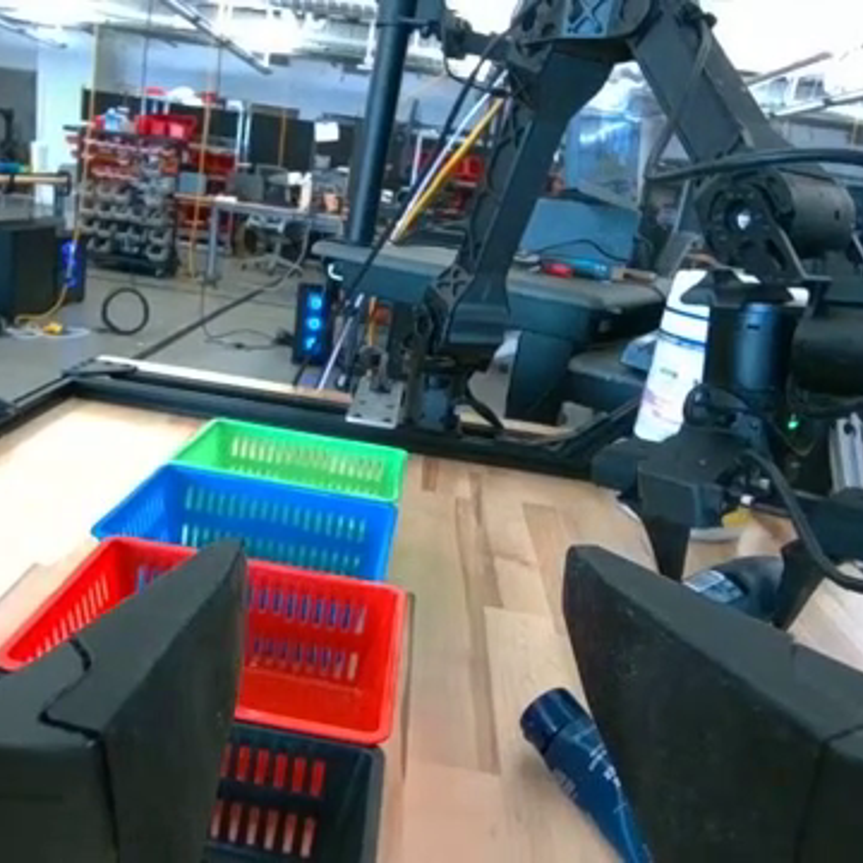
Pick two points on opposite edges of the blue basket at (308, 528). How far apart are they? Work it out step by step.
Physical size ≈ 14.0 cm
Edges: (125, 499), (391, 540)
Size in pixels = √((391 - 125)² + (540 - 499)²) = 269 px
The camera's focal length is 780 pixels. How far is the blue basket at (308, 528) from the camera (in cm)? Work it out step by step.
Depth = focal length · physical size / size in pixels = 780 · 14.0 / 269 = 40.6 cm
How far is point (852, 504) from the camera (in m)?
0.404
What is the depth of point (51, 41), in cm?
370.5
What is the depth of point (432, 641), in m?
0.403
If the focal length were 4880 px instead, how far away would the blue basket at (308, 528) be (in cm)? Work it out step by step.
Depth = focal length · physical size / size in pixels = 4880 · 14.0 / 269 = 254.0 cm
